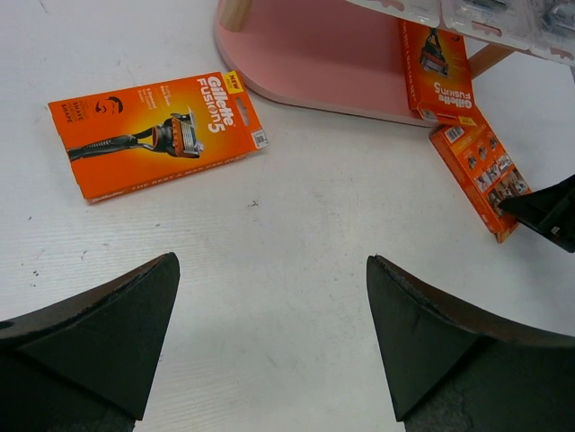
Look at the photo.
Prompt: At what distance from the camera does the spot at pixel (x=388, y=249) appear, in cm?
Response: Roughly 46.1 centimeters from the viewpoint.

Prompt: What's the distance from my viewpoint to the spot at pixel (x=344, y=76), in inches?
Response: About 18.0 inches.

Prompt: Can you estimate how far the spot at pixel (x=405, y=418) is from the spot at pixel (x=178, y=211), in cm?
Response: ~31.9 centimeters

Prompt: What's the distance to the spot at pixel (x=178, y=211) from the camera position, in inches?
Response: Looks like 14.8 inches.

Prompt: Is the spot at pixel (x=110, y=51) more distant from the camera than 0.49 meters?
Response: No

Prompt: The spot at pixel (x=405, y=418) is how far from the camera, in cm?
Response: It's about 10.3 centimeters away.

